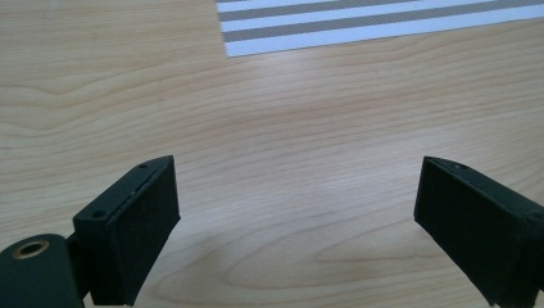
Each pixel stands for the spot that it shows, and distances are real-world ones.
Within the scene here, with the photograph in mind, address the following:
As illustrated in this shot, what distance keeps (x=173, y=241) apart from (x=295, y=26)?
0.528ft

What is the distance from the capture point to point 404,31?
19.8 cm

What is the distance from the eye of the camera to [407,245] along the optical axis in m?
0.124

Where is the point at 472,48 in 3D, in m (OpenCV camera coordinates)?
(0.139, -0.074, 0.191)

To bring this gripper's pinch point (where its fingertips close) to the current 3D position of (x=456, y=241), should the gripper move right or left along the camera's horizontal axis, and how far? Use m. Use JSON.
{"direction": "right", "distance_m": 0.042}

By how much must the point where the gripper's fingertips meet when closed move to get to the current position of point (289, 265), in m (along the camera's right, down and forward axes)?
(-0.002, 0.040, 0.005)

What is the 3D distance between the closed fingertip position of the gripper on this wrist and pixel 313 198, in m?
0.027

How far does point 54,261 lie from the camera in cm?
5.3

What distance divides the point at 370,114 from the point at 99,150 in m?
0.148

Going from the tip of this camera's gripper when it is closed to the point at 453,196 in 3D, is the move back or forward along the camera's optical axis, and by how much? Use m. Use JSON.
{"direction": "back", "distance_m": 0.037}

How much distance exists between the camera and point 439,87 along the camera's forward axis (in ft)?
0.565

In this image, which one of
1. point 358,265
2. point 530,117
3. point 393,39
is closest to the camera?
point 358,265

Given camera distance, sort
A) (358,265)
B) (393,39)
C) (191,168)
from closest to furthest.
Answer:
(358,265)
(191,168)
(393,39)

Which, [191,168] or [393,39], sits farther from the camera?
[393,39]

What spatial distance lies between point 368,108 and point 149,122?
12.5 centimetres

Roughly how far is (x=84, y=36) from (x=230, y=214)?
161 millimetres

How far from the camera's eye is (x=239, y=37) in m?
0.189

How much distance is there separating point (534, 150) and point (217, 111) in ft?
0.577

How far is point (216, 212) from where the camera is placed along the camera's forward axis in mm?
129

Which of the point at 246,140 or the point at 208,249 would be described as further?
the point at 246,140

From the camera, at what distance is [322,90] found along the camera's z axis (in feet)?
0.551

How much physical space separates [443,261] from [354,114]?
3.31 inches

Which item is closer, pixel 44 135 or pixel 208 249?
pixel 208 249

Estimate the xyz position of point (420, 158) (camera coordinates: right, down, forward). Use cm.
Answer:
(7.8, 0.2, 14.7)

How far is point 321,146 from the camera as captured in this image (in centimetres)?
14.8

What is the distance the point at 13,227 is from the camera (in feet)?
0.404

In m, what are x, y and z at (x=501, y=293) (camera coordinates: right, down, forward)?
(0.053, 0.032, 0.064)
